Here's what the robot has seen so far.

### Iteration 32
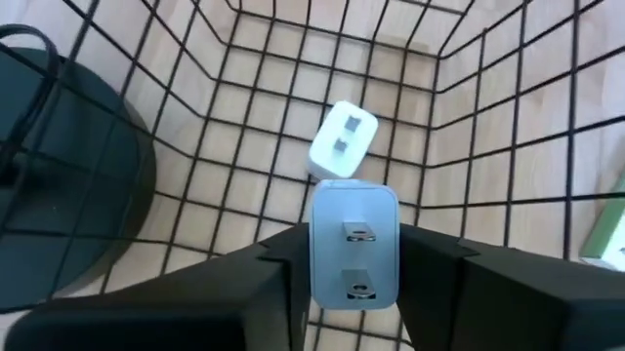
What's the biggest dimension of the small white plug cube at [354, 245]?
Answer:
It comes to about 1.4in.
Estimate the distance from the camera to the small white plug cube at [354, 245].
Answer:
Roughly 3.4in from the viewpoint.

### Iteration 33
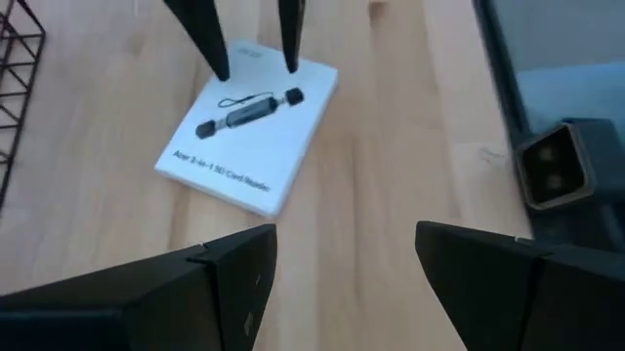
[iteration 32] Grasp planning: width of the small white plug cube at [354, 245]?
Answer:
Roughly 1.0in.
